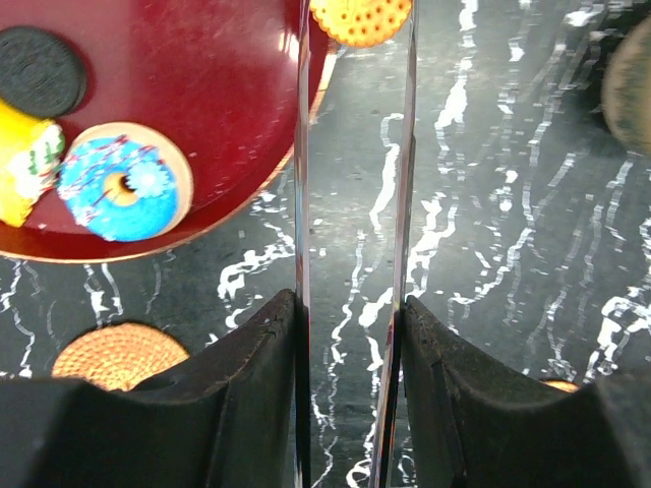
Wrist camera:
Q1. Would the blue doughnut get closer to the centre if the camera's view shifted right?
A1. no

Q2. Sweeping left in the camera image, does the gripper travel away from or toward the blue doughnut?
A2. toward

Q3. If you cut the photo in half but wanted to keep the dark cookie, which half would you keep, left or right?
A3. left

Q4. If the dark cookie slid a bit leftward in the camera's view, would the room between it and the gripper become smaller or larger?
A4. larger

